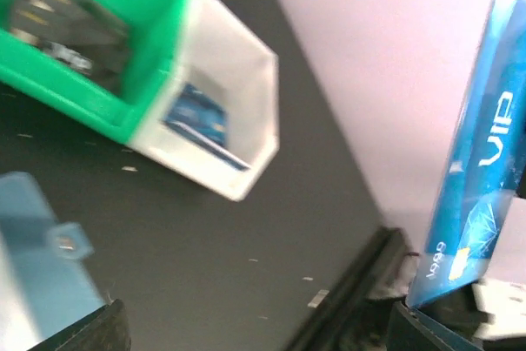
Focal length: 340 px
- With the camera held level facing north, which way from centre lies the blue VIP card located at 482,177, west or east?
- east
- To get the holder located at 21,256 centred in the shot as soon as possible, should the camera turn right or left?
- left
